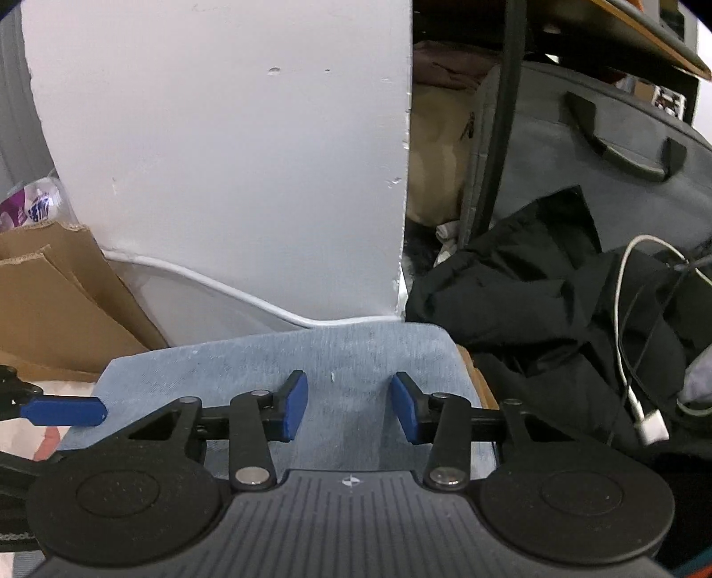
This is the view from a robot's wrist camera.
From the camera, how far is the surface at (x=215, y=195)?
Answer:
7.2 inches.
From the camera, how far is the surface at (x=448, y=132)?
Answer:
15.2 inches.
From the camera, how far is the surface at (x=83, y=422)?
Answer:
5.6 inches.
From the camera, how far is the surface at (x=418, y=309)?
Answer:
10.2 inches.
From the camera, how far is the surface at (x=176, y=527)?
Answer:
1.5 inches.
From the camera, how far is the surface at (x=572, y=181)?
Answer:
12.2 inches.
